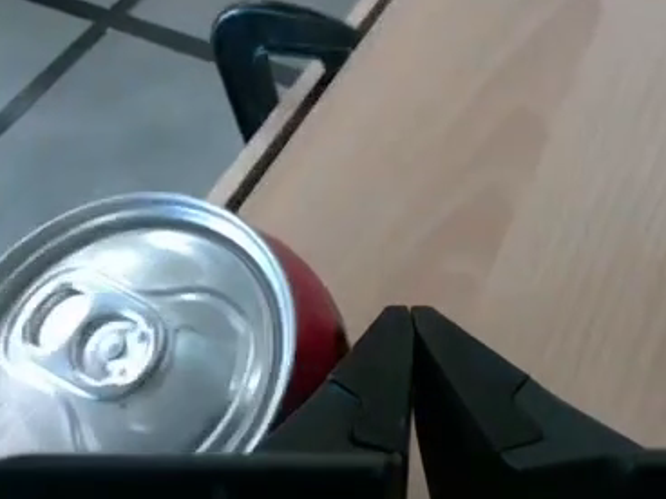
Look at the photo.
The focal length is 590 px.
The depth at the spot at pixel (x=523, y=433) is 2.4 inches.
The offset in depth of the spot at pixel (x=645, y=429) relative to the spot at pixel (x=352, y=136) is -3.2 inches.
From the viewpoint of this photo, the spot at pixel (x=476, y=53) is 11.4 inches away.
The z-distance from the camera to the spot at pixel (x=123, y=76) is 63.8 inches.
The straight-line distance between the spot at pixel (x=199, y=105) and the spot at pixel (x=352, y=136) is 52.8 inches.
